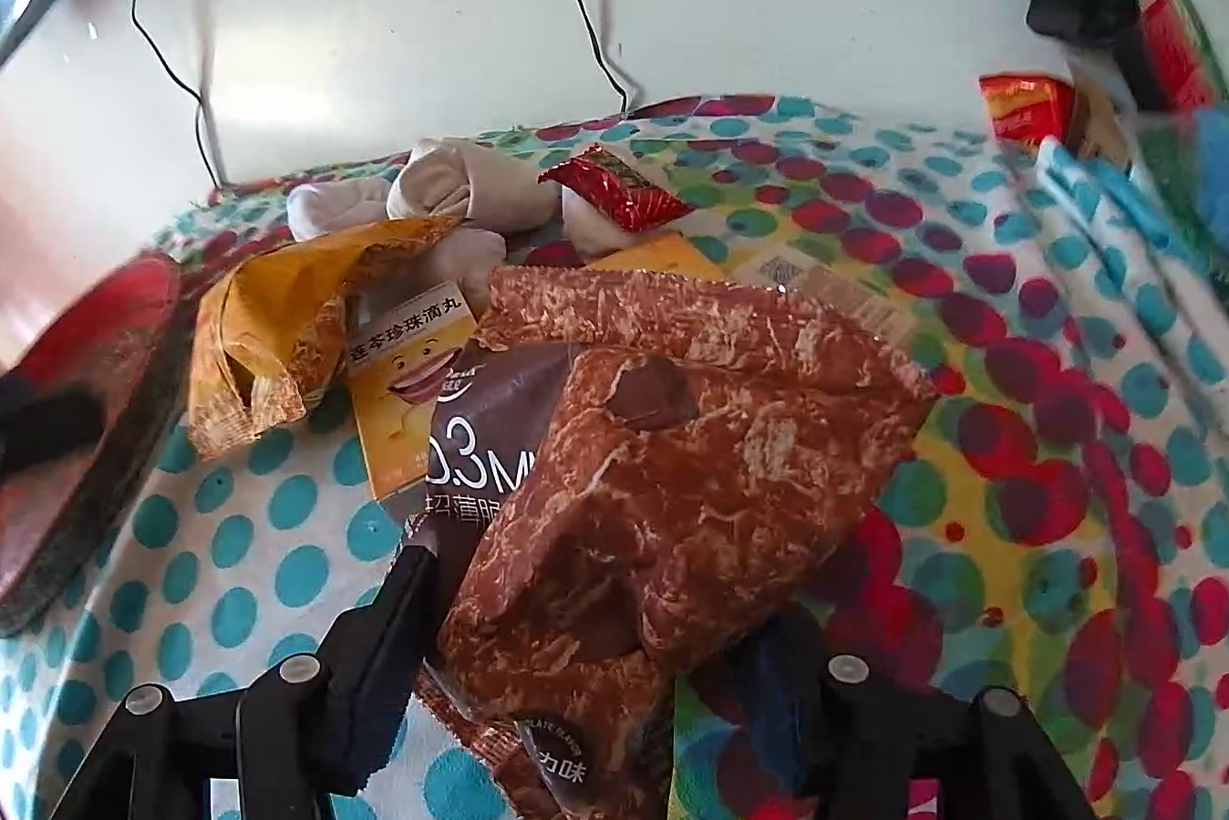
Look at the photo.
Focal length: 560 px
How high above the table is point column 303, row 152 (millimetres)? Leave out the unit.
21
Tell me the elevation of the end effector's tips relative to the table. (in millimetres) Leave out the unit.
27
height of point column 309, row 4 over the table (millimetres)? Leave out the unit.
144
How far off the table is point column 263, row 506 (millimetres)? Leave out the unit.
0
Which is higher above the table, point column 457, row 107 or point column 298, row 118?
point column 298, row 118
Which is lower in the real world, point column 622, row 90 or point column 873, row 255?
point column 873, row 255
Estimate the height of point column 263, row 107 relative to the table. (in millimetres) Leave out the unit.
76
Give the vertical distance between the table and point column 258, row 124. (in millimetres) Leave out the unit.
63
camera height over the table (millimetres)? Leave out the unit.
149
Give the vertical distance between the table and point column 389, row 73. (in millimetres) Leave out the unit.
66
